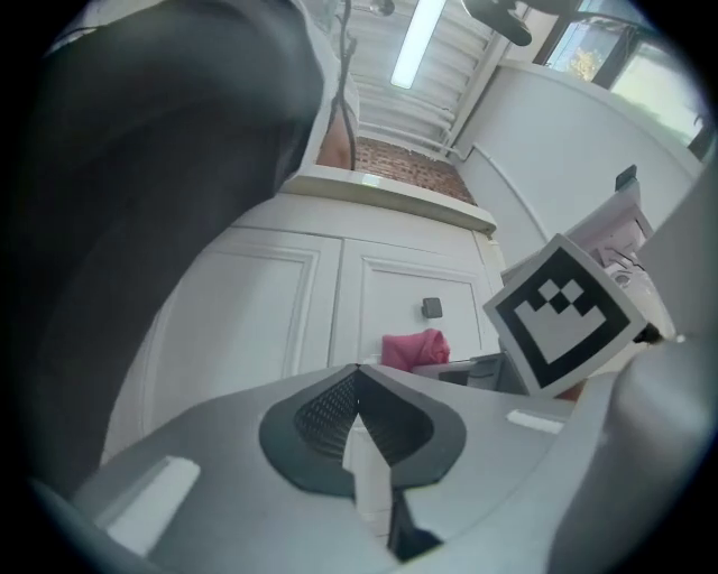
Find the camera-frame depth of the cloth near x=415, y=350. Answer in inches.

6.5 in

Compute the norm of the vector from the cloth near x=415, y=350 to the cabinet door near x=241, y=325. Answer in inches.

8.1 in

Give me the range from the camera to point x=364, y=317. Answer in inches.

8.5 in

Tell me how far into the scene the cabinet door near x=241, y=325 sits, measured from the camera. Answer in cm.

18.3 cm

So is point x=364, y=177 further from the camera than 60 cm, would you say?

no

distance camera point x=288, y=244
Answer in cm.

23.9 cm

